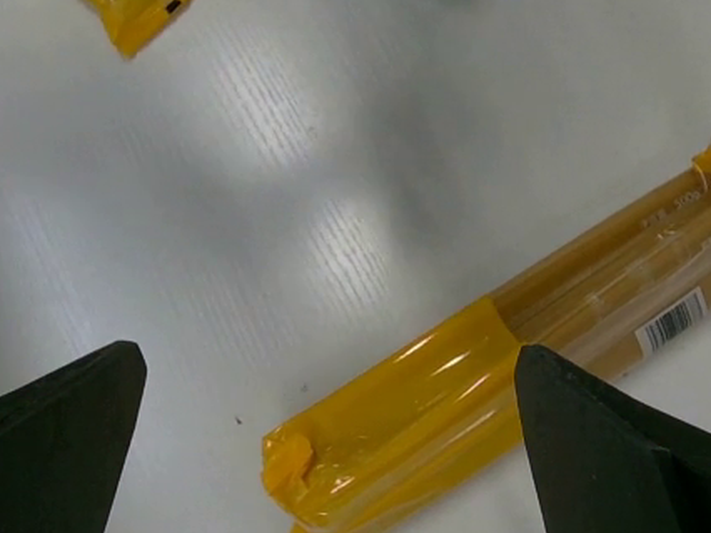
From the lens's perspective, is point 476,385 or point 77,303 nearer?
point 476,385

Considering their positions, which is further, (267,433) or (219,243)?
(219,243)

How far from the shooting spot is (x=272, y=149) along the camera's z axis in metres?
0.366

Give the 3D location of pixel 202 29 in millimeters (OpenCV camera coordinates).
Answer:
(-89, -138, 383)

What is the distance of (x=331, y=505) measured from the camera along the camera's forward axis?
0.285 m

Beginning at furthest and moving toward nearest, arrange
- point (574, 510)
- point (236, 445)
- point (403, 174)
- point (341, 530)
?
1. point (403, 174)
2. point (236, 445)
3. point (341, 530)
4. point (574, 510)

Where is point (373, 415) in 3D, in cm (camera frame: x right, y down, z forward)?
(0.8, 6.9, 30.5)

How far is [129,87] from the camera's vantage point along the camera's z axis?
0.379m

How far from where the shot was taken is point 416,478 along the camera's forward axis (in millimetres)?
291

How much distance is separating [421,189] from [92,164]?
0.187 meters

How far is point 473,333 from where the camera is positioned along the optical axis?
0.312 m

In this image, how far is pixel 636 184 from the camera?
1.148 ft

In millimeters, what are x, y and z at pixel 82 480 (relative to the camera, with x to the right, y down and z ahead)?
(-50, 39, 118)

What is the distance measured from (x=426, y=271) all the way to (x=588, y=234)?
8.3 centimetres

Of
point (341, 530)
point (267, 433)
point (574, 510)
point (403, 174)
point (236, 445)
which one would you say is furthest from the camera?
point (403, 174)

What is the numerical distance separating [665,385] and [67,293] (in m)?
0.319

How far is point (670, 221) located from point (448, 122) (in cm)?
12.6

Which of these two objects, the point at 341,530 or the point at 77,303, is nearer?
the point at 341,530

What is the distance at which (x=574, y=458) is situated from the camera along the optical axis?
111 millimetres

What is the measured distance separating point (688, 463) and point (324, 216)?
0.288 m

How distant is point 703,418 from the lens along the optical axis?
12.81 inches

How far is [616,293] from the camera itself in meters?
0.296

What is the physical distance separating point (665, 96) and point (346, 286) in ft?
0.667
